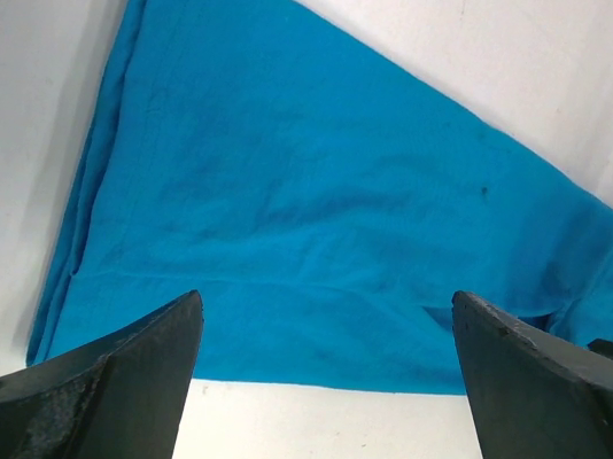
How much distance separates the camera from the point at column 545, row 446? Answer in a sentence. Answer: It's 0.082 m away.
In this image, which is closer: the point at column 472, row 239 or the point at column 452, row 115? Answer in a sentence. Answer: The point at column 452, row 115 is the nearer one.
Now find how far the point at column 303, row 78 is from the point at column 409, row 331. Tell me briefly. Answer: Estimated: 0.190 m.
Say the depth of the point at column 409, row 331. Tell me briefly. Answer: Close to 0.318 m.
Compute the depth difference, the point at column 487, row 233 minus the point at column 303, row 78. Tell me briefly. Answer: Around 0.106 m deeper.
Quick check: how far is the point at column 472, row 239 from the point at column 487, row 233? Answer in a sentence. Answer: They're about 0.016 m apart.
